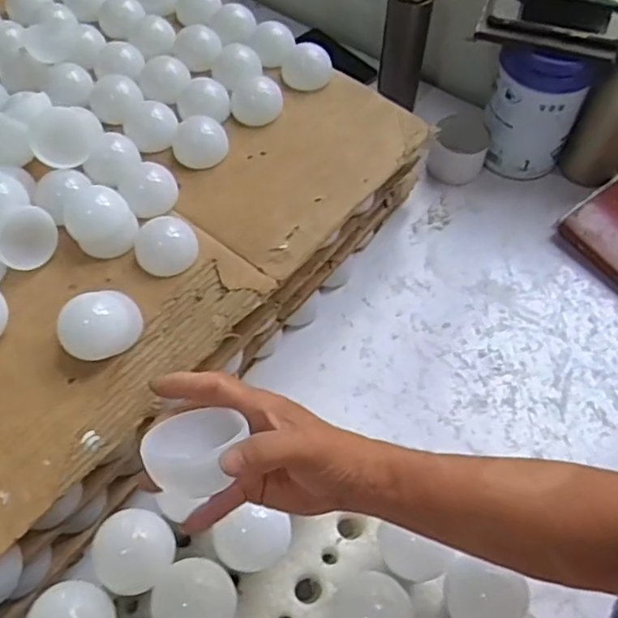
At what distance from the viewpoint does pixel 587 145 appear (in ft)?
2.88

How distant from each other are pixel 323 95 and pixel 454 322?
13.43 inches

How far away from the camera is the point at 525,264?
856 millimetres

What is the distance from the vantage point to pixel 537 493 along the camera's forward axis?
404 millimetres

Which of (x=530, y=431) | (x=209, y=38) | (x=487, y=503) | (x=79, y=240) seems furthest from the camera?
(x=209, y=38)

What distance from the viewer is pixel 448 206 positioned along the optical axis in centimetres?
90.7

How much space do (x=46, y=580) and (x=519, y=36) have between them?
80.8cm

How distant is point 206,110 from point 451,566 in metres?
0.58

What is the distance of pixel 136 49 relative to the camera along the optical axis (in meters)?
0.82

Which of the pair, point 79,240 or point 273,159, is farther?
point 273,159

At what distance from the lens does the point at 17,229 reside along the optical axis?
0.64 meters

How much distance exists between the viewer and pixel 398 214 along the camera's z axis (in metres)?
0.91

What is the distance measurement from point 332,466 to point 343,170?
45.7 cm

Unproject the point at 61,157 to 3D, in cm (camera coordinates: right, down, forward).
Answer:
(-27.5, -16.8, 69.9)

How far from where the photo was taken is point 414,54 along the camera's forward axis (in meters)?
0.92

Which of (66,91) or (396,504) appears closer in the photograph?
(396,504)

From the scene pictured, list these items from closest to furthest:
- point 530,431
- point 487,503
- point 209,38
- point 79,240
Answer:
1. point 487,503
2. point 79,240
3. point 530,431
4. point 209,38

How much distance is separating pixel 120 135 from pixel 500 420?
56.2 centimetres

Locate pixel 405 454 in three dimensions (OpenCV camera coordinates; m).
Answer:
(0.064, 0.097, 0.421)

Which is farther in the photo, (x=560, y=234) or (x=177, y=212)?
(x=560, y=234)

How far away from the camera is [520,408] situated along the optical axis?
74.8cm

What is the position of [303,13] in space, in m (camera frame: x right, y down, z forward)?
(-0.009, -0.530, 1.131)

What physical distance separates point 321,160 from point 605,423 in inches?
18.07
